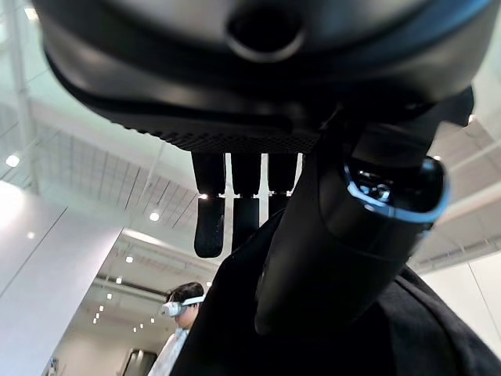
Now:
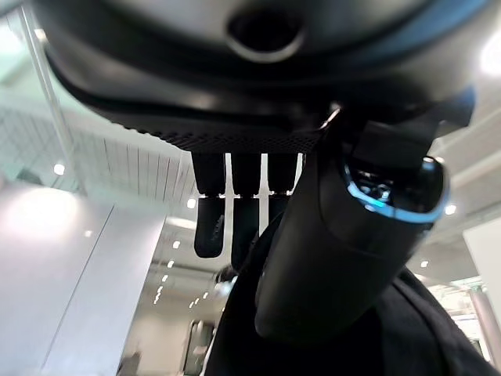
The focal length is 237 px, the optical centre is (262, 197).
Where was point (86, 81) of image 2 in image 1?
on the gripper
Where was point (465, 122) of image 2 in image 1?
on the gripper
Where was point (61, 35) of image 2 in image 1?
on the gripper
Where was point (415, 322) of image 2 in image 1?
on the gripper
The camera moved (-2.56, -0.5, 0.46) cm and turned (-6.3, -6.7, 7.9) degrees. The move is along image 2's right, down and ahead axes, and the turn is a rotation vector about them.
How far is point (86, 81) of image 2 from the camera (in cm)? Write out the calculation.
Match in image 1: it moves with the camera, so can't triangulate
Depth ~ 5.4 cm
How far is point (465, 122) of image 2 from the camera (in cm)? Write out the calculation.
Match in image 1: it moves with the camera, so can't triangulate
Depth ~ 6.1 cm
